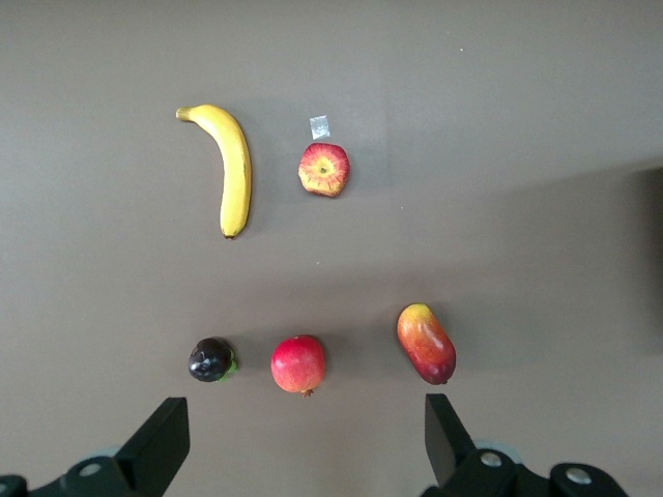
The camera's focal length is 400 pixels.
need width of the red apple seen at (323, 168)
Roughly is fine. around 66 millimeters
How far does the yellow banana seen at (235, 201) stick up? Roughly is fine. around 30 millimeters
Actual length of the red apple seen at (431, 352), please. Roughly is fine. around 114 millimeters
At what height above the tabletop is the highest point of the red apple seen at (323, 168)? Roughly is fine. around 53 millimeters
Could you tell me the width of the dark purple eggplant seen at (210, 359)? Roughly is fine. around 64 millimeters
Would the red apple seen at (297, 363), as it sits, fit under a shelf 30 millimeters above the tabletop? no
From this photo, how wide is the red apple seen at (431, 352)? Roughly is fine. around 59 millimeters
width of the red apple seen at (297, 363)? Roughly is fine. around 74 millimeters
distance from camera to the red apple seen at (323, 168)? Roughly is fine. around 516 millimeters
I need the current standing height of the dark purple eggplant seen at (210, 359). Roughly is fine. around 61 millimeters
